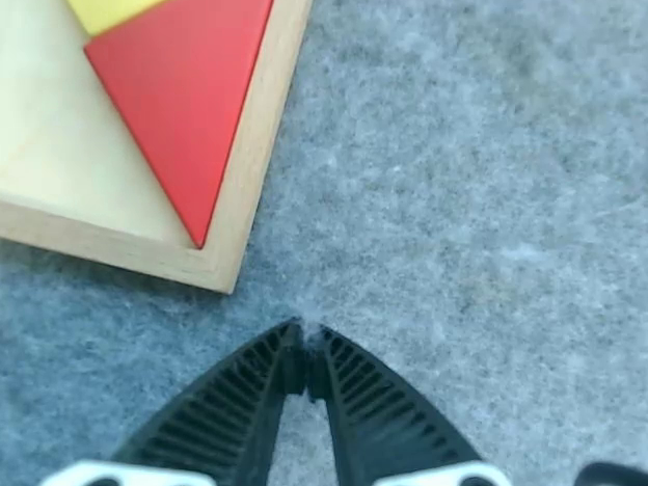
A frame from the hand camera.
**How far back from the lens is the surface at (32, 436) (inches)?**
5.1

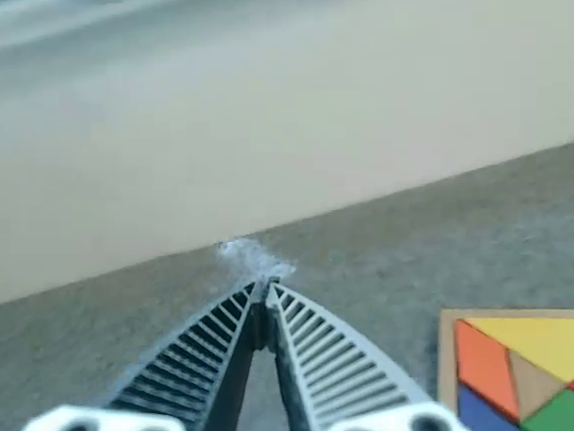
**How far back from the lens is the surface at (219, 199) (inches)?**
22.8

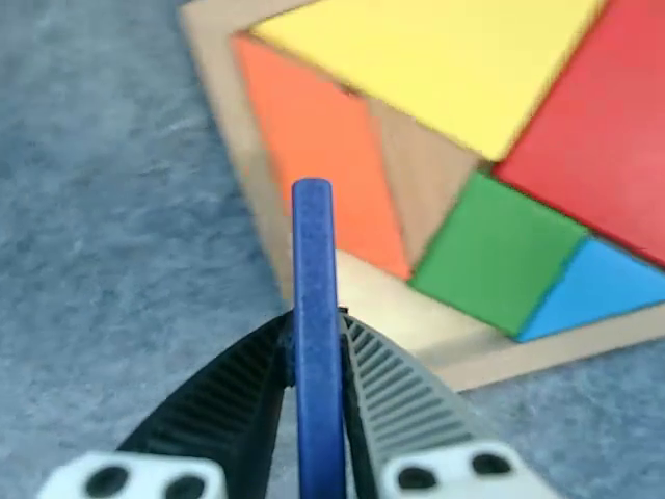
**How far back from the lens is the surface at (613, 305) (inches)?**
5.0

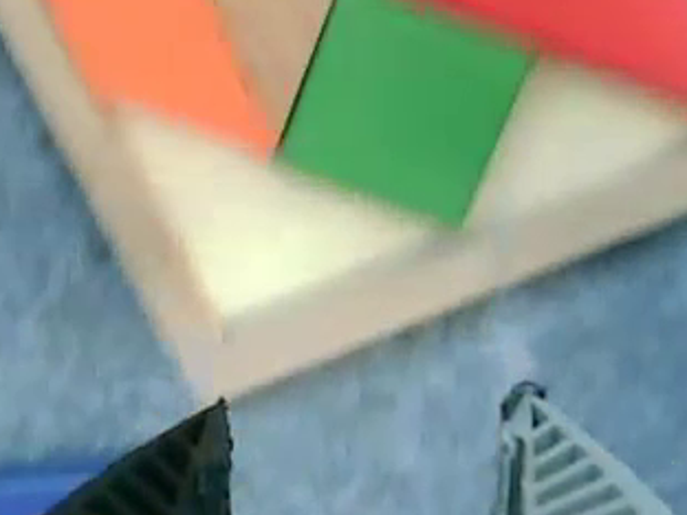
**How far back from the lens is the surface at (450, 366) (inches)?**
7.8

